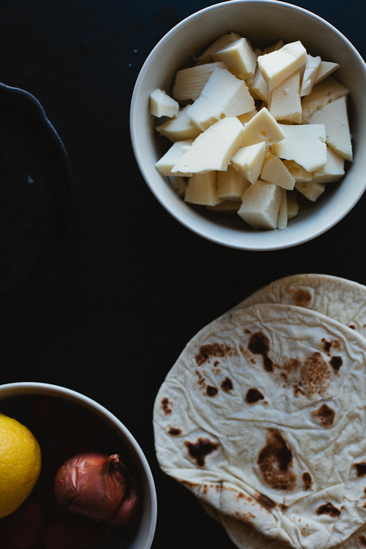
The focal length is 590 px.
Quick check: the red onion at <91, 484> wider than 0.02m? yes
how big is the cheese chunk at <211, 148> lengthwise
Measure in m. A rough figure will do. Best guess, 0.05m.
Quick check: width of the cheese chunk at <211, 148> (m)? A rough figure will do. Probably around 0.03m.
